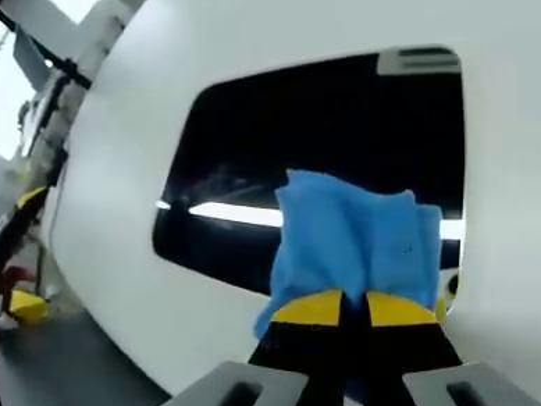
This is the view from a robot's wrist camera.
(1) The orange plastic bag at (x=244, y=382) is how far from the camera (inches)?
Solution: This image doesn't seem to have an orange plastic bag in it.
